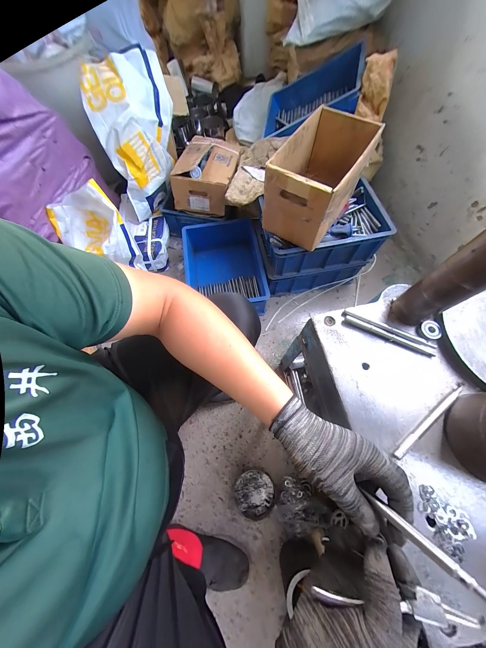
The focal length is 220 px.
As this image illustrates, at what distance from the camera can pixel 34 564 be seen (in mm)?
182

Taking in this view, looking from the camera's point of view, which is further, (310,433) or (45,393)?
(310,433)

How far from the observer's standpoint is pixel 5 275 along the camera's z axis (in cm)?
17.3

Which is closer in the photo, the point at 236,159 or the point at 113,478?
the point at 113,478

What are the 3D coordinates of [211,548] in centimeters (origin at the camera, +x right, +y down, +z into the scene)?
(-8.7, 61.6, 60.8)

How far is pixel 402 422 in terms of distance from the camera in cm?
36.1

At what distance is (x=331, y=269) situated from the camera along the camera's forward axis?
0.830m

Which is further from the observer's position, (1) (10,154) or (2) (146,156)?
(2) (146,156)

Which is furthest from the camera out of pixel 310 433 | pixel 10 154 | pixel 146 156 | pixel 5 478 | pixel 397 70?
pixel 397 70

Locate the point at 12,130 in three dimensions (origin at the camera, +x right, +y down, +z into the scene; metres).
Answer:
(-0.635, -0.532, 0.609)

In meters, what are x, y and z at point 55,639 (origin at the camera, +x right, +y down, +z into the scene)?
(-0.153, 0.257, 0.180)

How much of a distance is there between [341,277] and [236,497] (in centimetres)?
85.3

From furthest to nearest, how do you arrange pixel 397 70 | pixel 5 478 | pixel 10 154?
pixel 397 70 → pixel 10 154 → pixel 5 478

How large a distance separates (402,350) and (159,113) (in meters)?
1.081

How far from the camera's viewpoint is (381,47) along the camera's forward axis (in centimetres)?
86.9

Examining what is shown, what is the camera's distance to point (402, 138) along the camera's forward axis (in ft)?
3.283

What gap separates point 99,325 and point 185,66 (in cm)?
188.9

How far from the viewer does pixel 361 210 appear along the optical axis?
0.802 meters

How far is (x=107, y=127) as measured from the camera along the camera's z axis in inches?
30.03

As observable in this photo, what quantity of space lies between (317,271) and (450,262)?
1.706ft

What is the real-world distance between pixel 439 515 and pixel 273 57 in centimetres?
187.3

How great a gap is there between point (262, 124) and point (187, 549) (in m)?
1.595

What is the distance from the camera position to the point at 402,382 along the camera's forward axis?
0.387 meters
